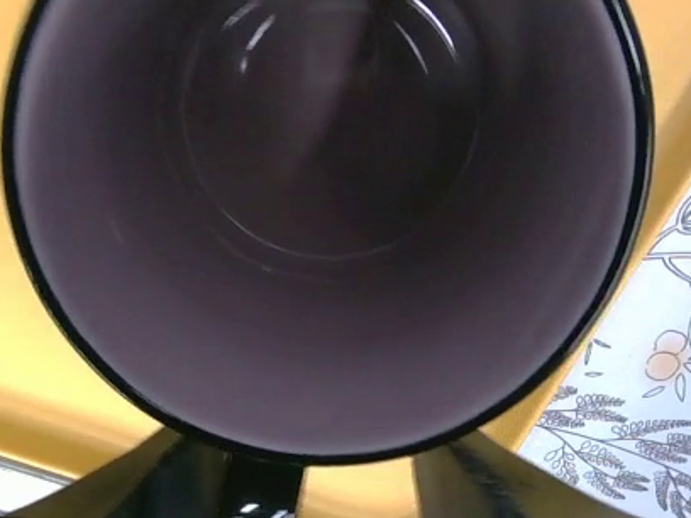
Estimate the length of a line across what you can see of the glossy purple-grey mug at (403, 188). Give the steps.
Actual size ≈ 8.3 cm
Edges: (7, 188), (646, 188)
Size in the image = 646 - 7 = 639 px
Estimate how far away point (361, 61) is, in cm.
15.2
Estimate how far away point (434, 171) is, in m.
0.16
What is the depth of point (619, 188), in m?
0.09
